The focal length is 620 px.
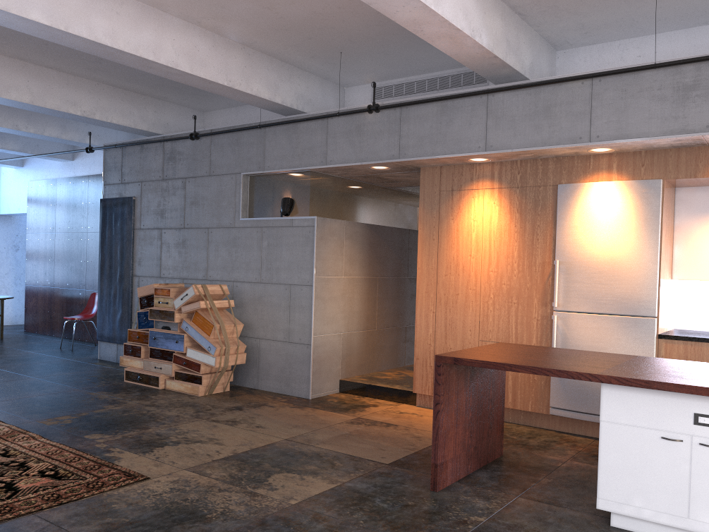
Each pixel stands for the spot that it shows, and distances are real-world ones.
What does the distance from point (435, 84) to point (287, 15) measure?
2366 mm

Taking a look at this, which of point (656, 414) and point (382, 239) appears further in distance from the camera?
point (382, 239)

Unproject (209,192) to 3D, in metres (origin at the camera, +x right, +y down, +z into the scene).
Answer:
(-1.94, -0.97, 8.47)

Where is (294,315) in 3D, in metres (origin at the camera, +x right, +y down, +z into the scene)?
(-0.71, 0.59, 7.51)

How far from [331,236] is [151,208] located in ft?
10.4

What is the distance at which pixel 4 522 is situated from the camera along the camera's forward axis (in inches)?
146

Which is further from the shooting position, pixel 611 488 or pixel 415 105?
pixel 415 105

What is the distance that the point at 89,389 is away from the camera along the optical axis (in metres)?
7.57

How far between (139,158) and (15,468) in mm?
5727

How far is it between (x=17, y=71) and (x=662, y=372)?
310 inches

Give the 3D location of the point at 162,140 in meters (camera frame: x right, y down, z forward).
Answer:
(-2.68, -1.76, 8.92)

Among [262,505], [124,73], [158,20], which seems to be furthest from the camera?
[124,73]

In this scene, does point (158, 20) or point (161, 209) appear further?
point (161, 209)

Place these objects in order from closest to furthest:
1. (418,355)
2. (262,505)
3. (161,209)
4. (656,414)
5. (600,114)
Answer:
(656,414) < (262,505) < (600,114) < (418,355) < (161,209)

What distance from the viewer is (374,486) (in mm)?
4421

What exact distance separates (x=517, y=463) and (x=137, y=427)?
3.48 m

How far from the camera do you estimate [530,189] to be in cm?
627

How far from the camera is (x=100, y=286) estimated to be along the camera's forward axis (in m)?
9.87

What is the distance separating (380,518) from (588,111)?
3.86 metres

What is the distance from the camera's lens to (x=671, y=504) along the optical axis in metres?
3.53

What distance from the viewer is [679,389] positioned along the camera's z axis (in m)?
3.42

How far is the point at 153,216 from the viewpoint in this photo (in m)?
9.18

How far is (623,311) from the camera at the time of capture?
565 centimetres
